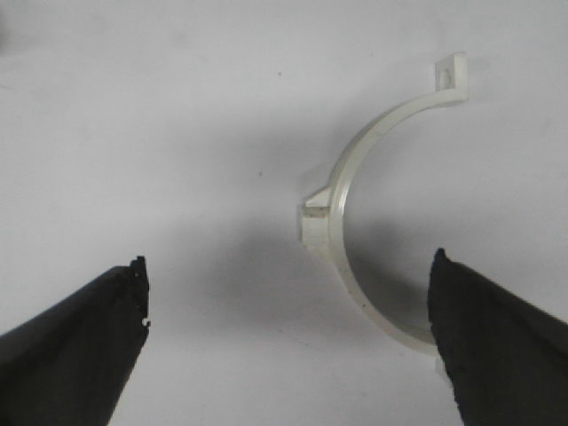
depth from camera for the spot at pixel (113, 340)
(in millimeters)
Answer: 92 mm
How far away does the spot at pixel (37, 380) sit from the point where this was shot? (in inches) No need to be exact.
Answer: 3 in
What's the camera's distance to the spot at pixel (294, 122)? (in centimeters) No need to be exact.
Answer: 21 cm
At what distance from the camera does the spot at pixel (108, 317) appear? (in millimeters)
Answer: 90 mm
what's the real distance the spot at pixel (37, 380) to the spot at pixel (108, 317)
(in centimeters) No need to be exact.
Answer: 2 cm
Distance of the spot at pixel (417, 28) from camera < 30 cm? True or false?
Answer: true
